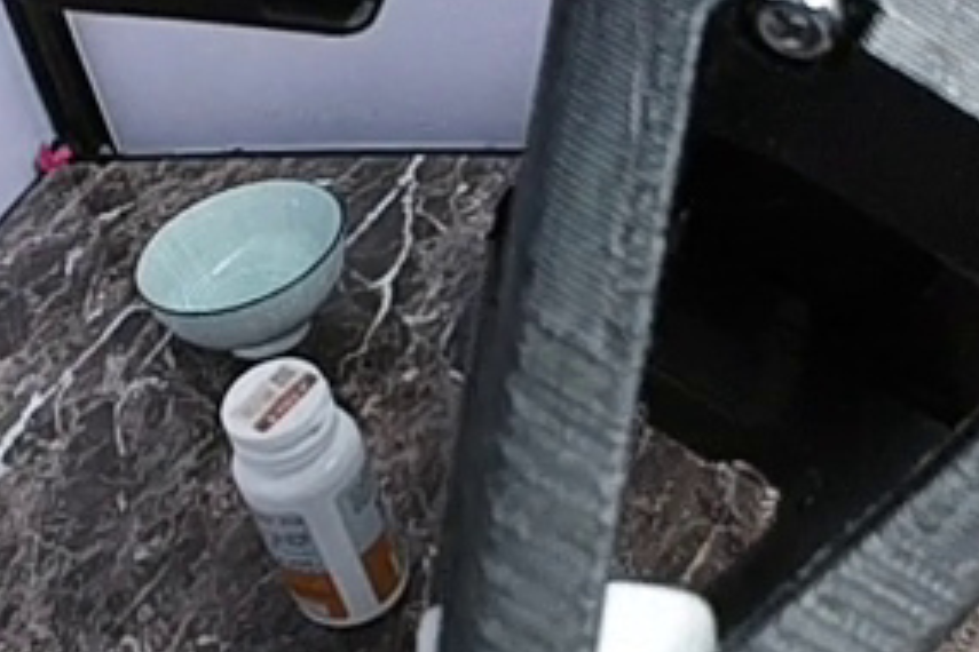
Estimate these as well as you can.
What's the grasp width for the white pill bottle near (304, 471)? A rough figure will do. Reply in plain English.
Just about 48 millimetres.
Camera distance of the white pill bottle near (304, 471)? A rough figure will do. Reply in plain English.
410 millimetres, roughly.
